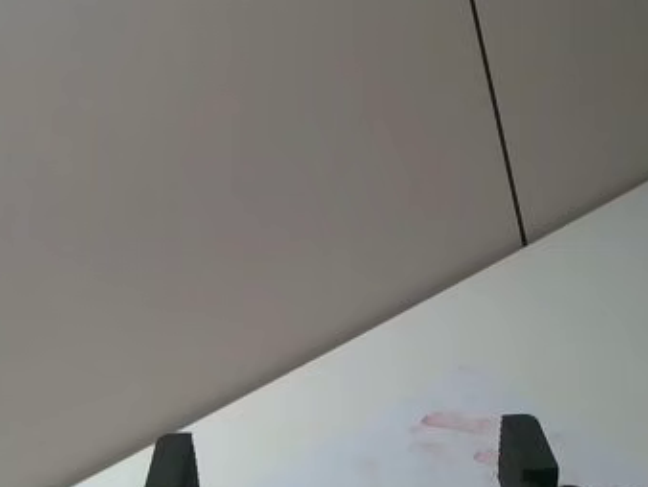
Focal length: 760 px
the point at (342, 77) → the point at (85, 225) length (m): 0.19
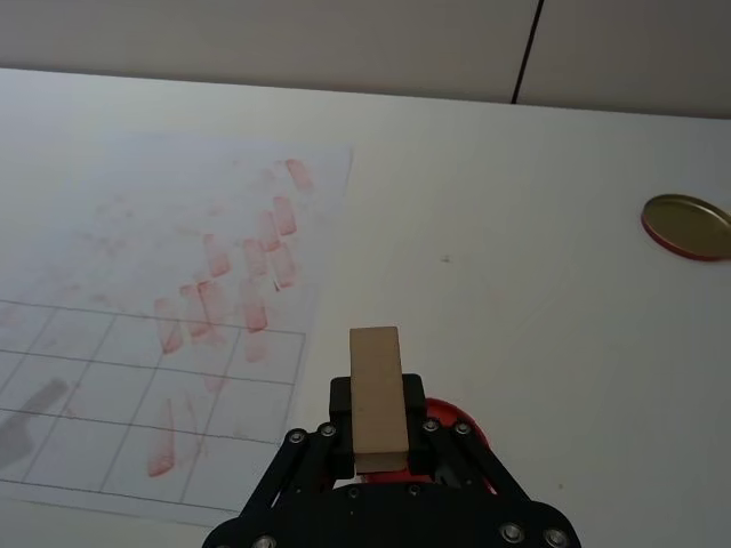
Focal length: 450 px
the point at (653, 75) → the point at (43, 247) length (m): 0.50
